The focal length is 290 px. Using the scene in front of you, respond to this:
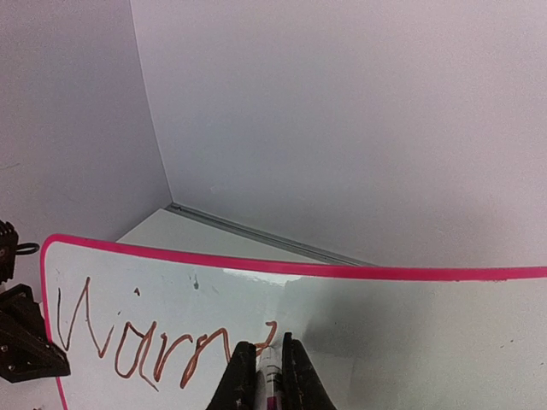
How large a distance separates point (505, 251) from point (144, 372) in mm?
495

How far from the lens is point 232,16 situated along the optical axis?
405mm

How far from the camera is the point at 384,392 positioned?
12.2cm

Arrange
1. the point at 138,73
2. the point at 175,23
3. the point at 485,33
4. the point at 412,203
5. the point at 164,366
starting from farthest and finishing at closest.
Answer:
the point at 138,73
the point at 175,23
the point at 412,203
the point at 485,33
the point at 164,366

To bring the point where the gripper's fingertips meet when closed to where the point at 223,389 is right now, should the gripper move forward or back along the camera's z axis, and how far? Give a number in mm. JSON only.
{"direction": "back", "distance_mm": 29}

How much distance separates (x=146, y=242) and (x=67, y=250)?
1.461 ft

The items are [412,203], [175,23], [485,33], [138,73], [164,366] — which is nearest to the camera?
[164,366]

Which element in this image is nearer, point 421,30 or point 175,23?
point 421,30

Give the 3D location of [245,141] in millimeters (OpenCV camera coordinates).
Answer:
(-40, -117, 527)

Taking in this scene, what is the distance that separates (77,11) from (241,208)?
542mm

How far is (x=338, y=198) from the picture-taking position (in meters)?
0.484

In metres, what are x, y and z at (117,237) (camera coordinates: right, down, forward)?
(-0.350, 0.073, 0.625)

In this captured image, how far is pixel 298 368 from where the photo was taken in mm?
74

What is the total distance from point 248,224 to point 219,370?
1.639 ft

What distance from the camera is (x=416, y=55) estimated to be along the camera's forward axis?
1.002 ft

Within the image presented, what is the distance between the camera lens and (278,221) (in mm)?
589

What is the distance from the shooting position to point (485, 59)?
0.846 ft

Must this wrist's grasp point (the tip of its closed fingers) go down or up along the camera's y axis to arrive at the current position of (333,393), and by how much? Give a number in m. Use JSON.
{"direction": "down", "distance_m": 0.045}

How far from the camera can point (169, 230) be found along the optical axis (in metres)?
0.630

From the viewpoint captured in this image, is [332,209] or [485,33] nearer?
[485,33]

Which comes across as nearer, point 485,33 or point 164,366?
point 164,366

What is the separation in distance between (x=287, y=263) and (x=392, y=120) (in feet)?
1.043

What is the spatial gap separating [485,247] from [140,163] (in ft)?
2.340

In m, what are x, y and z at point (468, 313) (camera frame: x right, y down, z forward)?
(0.099, 0.053, 0.115)

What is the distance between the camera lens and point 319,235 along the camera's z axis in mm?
549

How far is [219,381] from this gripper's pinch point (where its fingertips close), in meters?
0.076

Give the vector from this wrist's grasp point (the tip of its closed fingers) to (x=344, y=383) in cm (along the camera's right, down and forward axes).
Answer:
(3.7, 3.9, 3.4)
